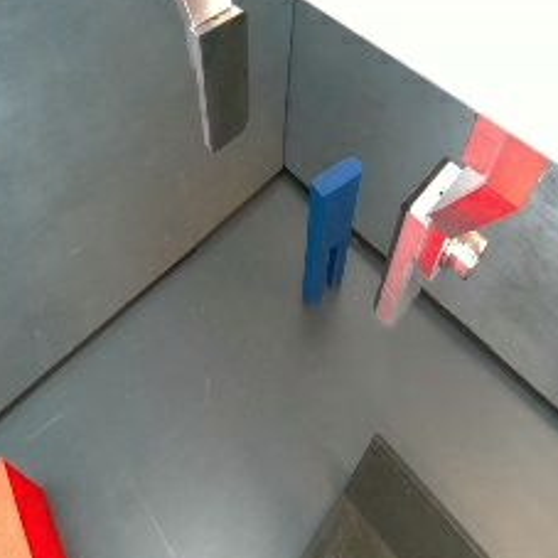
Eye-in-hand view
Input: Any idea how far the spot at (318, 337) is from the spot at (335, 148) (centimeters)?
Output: 14.7
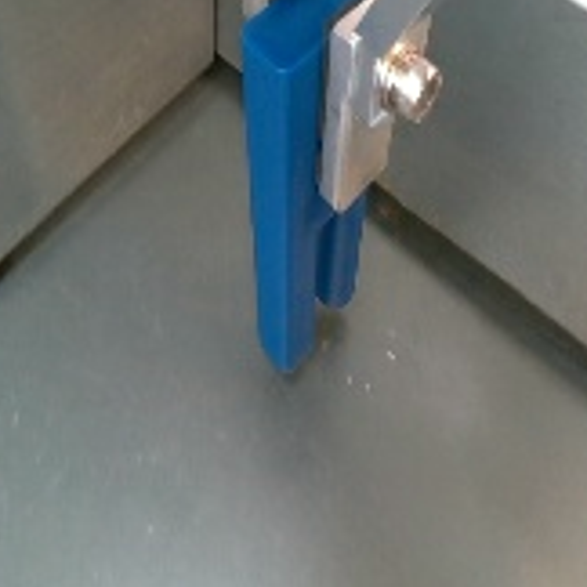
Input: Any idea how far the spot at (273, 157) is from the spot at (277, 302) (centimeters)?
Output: 4.4
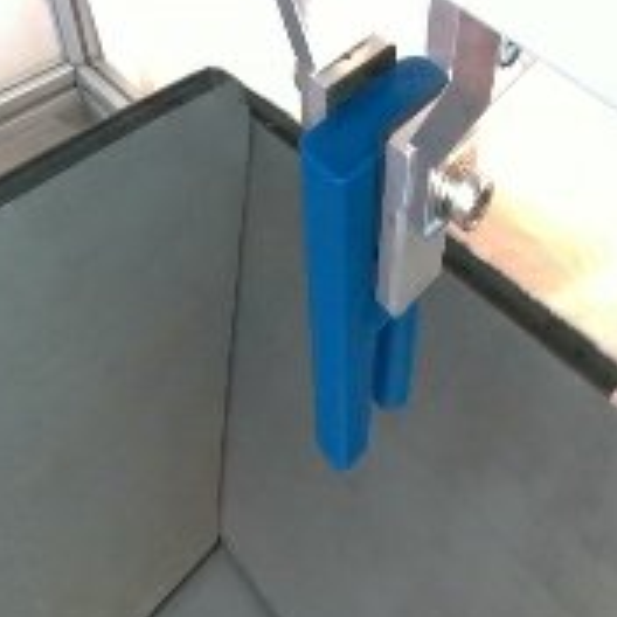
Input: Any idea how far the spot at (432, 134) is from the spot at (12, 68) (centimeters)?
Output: 83.4
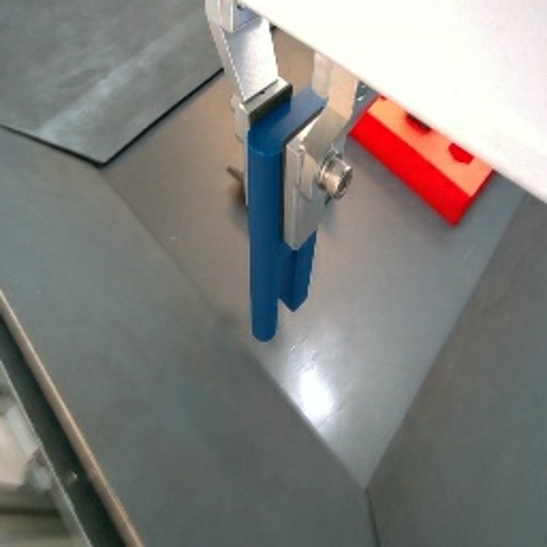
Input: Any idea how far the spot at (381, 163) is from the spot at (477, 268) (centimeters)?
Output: 17.7
